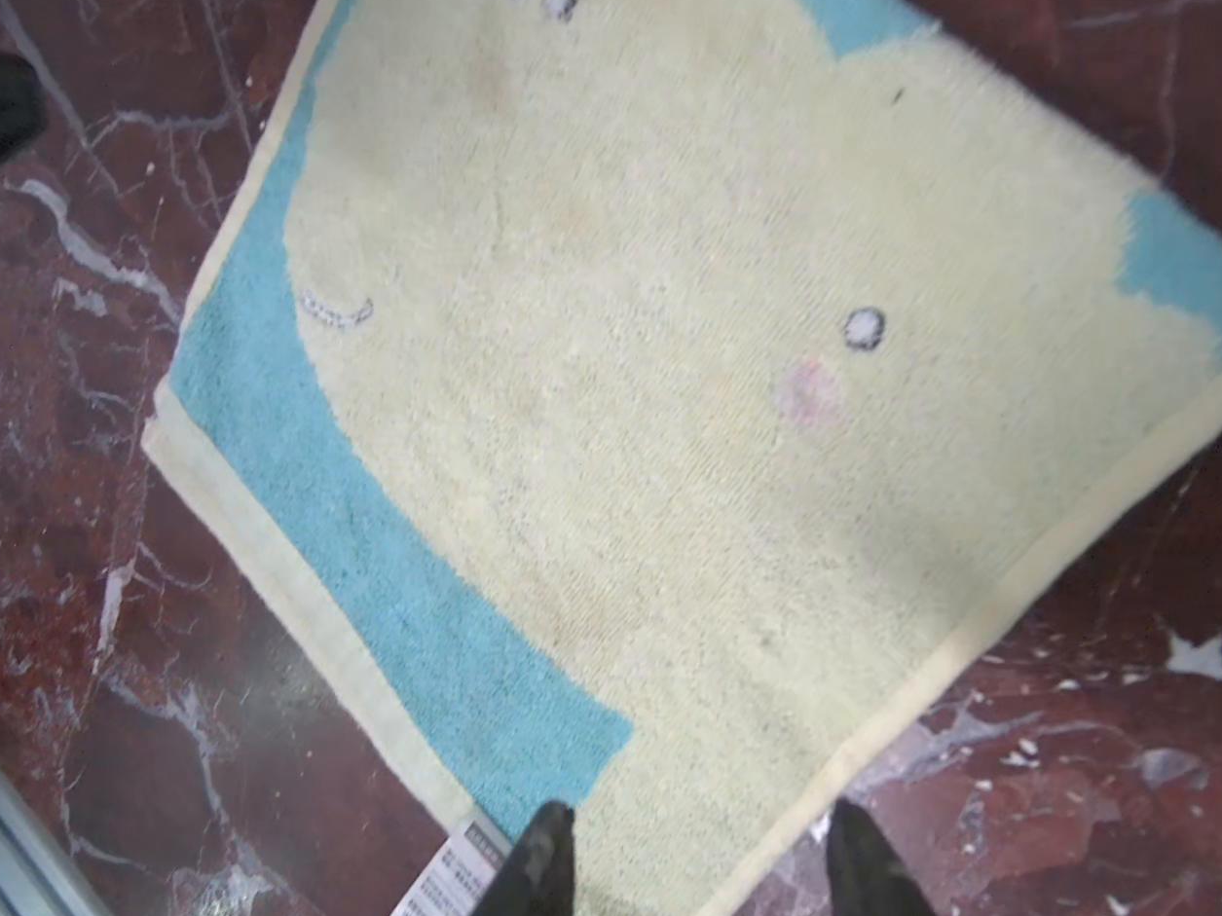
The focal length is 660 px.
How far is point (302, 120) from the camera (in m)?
0.209
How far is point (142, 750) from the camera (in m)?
0.265
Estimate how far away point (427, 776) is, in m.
0.208
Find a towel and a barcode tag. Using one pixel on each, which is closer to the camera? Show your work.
Towel: at (693, 345), depth ≈ 16.8 cm
Barcode tag: at (434, 908), depth ≈ 21.3 cm
Compare the depths: 16.8 < 21.3
Closer to the camera: towel
